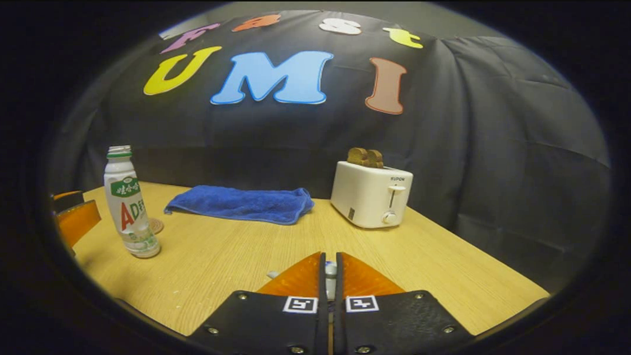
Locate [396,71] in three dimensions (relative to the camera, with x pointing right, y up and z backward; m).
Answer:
(0.296, 0.452, -0.541)

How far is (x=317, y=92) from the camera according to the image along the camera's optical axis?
526mm

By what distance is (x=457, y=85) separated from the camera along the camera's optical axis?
1.568 feet

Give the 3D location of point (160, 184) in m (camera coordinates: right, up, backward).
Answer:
(-0.593, -0.020, -0.533)

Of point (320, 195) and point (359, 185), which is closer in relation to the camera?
point (359, 185)

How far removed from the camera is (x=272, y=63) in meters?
0.489

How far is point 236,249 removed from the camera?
26.1 centimetres

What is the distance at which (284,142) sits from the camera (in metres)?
0.551

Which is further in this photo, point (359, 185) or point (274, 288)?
point (359, 185)

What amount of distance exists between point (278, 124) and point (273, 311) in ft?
1.784

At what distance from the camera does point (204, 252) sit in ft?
0.768

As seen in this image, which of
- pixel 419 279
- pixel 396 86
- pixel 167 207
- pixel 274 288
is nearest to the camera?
pixel 274 288

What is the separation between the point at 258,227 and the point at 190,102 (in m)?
0.519

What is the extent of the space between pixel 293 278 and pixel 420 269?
24.3cm

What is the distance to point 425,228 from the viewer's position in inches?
15.67

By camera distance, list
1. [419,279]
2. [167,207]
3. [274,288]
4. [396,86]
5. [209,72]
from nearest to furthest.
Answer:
[274,288], [419,279], [167,207], [209,72], [396,86]

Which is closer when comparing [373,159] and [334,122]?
[373,159]

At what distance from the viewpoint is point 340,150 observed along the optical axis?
58.0 centimetres

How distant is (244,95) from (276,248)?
498 mm

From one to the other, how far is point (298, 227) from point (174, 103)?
0.633 meters

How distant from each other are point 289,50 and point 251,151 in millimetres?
412

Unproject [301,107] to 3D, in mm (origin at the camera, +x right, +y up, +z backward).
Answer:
(-41, 242, -531)

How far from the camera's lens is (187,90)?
464 mm
